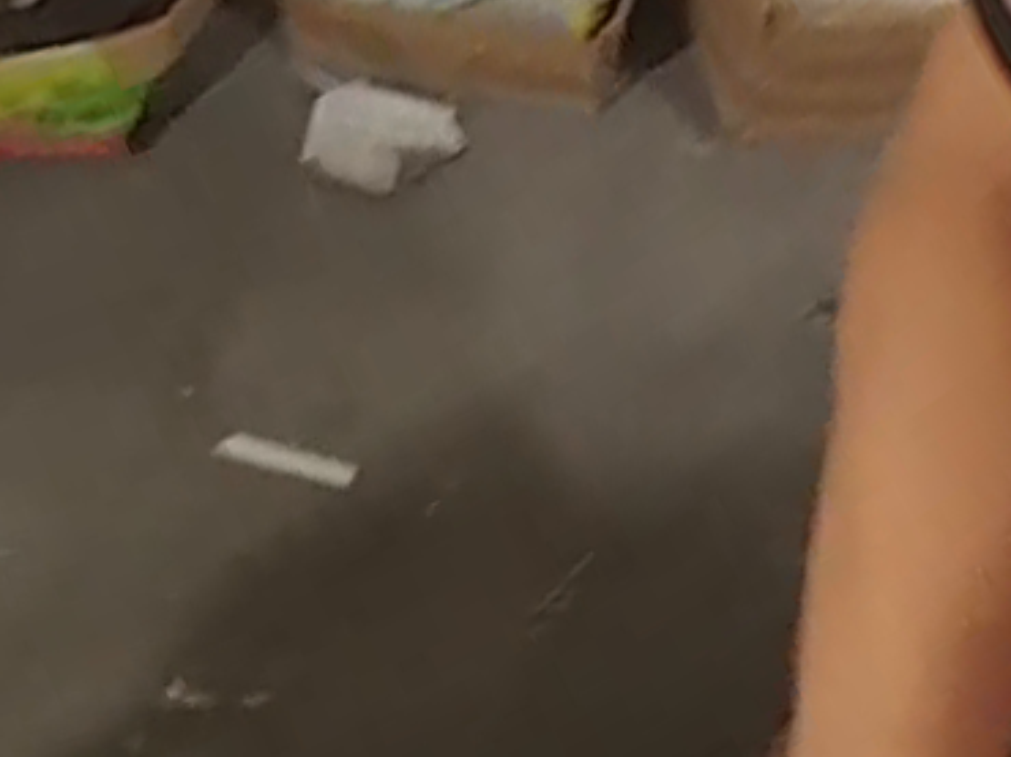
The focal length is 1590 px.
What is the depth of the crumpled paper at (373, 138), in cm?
148.8
